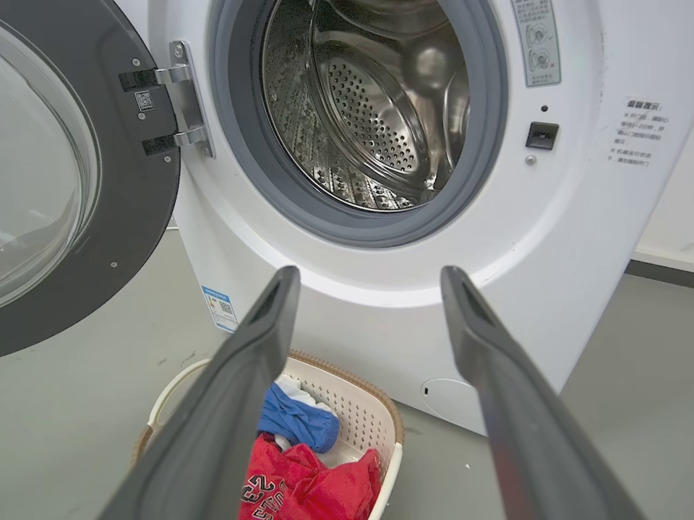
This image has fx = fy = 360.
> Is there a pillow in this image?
No
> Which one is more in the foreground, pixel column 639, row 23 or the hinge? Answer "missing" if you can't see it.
Pixel column 639, row 23
